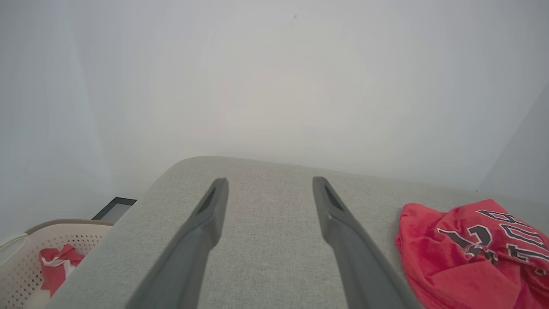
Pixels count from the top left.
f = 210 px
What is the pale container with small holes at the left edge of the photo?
A laundry basket
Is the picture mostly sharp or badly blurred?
Mostly sharp
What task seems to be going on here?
Handling or sorting clothes
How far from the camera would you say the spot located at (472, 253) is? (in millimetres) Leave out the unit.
268
